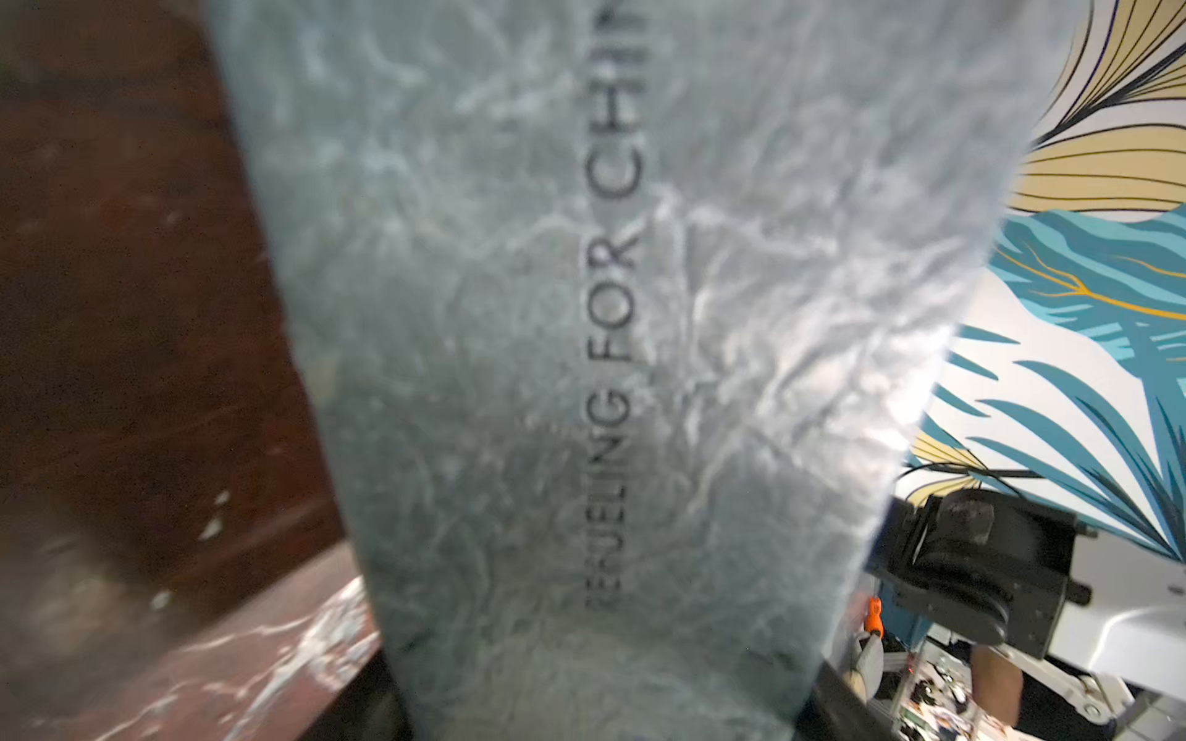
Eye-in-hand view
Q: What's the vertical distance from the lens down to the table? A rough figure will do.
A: Around 111 mm
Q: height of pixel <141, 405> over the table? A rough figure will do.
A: Around 0 mm
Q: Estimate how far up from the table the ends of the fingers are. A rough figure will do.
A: Around 53 mm
